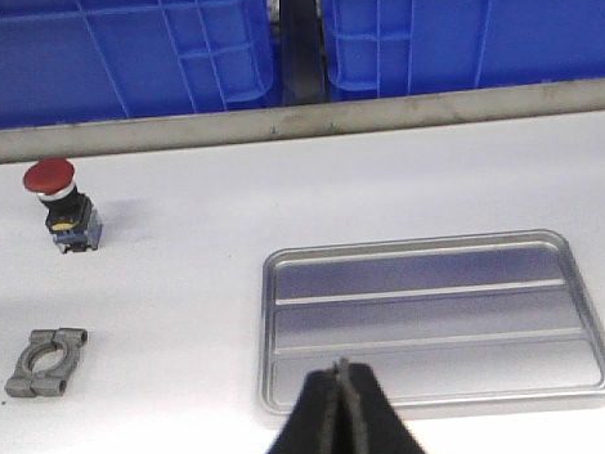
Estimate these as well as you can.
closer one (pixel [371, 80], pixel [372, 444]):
pixel [372, 444]
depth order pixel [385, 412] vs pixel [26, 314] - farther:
pixel [26, 314]
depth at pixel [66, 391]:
45.2 centimetres
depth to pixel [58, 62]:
56.3 centimetres
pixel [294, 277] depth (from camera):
49.5 centimetres
